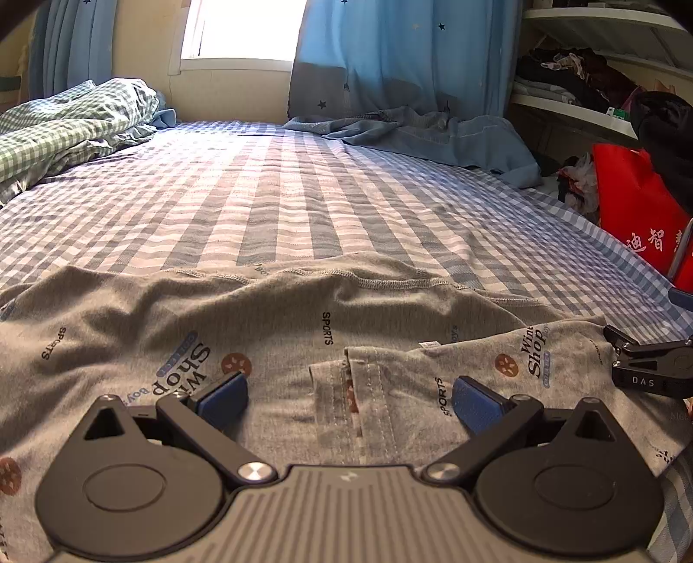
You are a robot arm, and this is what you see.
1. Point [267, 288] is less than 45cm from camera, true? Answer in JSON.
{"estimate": true}
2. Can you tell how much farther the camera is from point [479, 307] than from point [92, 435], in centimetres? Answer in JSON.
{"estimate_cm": 14.6}
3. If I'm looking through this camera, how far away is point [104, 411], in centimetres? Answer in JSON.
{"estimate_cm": 7.1}
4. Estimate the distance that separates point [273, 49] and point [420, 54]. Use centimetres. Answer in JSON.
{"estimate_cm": 61.9}
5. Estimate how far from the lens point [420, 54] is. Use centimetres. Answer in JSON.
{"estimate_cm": 105.9}
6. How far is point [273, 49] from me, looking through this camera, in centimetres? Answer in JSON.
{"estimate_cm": 99.5}
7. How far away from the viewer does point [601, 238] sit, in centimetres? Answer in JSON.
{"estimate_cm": 54.8}
